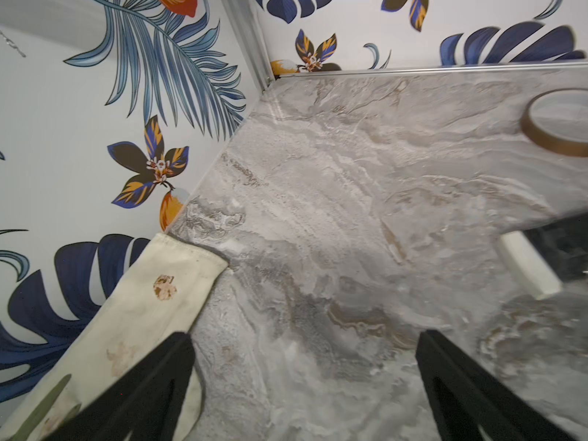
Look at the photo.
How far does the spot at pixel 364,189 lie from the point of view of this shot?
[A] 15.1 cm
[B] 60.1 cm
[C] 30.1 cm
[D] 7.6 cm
[C]
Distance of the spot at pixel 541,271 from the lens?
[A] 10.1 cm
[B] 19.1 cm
[B]
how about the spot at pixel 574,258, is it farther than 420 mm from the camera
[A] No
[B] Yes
[A]
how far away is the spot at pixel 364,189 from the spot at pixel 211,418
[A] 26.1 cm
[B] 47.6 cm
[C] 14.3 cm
[A]
